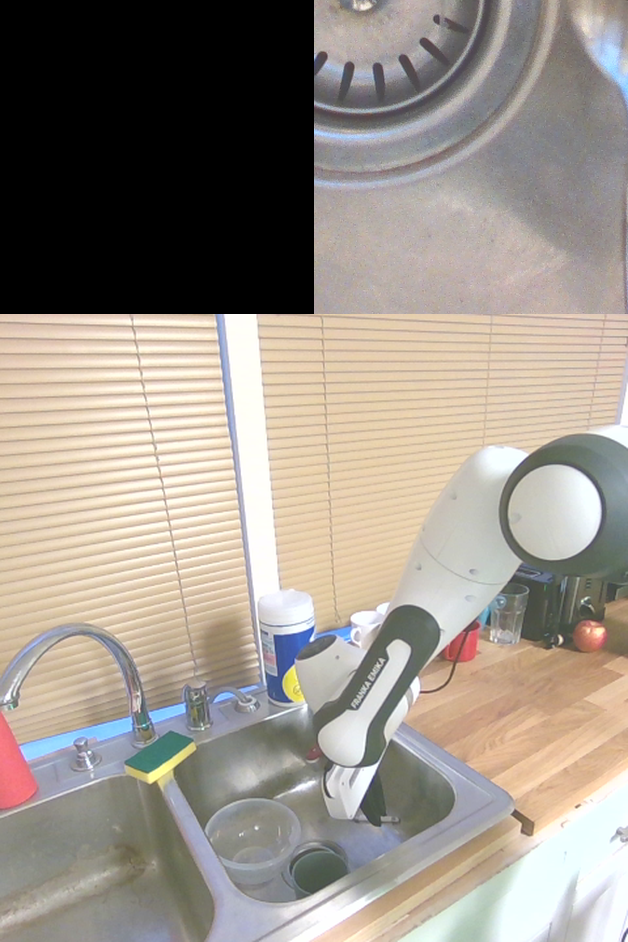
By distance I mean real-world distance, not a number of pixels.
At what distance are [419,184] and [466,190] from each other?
0.050 ft

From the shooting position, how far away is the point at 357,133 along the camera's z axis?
20.5cm

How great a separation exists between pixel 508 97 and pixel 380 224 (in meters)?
0.057

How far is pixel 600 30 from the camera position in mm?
199

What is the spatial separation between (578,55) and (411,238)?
0.079 meters

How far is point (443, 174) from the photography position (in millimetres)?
210

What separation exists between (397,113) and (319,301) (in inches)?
2.59

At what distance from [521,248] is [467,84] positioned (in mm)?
57

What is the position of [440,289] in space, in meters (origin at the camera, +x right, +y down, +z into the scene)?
(-0.010, 0.043, 0.219)

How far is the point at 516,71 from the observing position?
0.665ft

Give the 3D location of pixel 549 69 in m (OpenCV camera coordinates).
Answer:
(0.025, -0.027, 0.202)

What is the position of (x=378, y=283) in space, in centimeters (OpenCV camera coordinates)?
(-3.0, 4.0, 21.8)

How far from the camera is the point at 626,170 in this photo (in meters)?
0.211

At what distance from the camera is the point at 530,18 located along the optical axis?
0.198 m

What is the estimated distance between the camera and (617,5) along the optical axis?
197 mm

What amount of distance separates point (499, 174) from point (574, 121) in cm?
3.0

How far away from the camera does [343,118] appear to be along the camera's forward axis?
0.206m

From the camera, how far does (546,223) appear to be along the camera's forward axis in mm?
214
